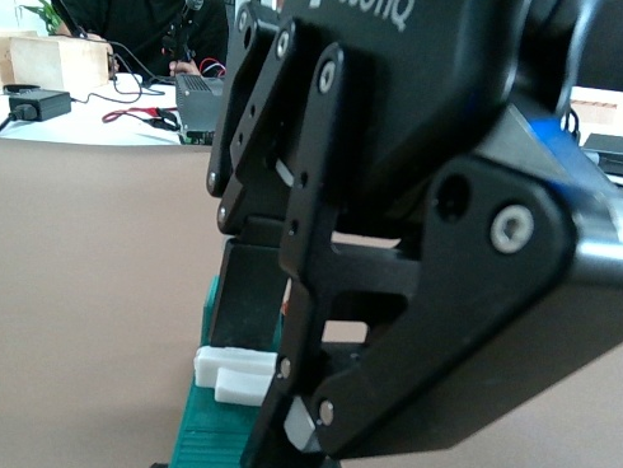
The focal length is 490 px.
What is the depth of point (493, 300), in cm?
6.7
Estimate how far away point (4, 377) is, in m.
0.204
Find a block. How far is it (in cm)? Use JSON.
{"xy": [51, 62], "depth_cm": 86.5}
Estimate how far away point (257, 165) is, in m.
0.135
